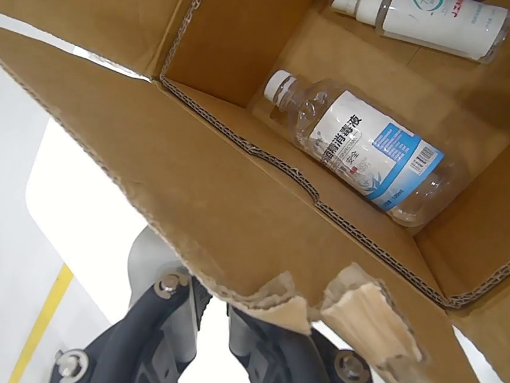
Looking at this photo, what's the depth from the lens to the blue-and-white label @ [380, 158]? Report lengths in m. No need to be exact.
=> approx. 0.22 metres
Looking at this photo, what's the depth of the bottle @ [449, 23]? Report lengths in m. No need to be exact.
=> approx. 0.21 metres
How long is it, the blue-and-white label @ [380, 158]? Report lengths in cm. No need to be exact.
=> approx. 9 centimetres
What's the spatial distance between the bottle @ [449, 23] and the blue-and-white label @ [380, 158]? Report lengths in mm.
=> approx. 117 millimetres
